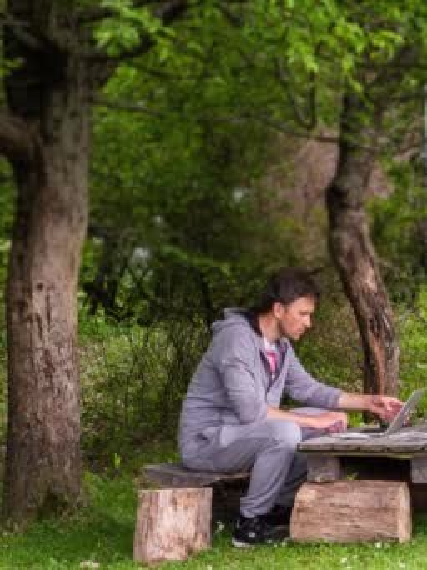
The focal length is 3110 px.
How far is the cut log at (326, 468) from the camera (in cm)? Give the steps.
Opposite edges: (307, 468), (341, 468)
Actual size ~ 16.5 cm
Size in pixels = 341 - 307 = 34 px
Depth = focal length * actual size / size in pixels = 3110 * 16.5 / 34 = 1509.3 cm
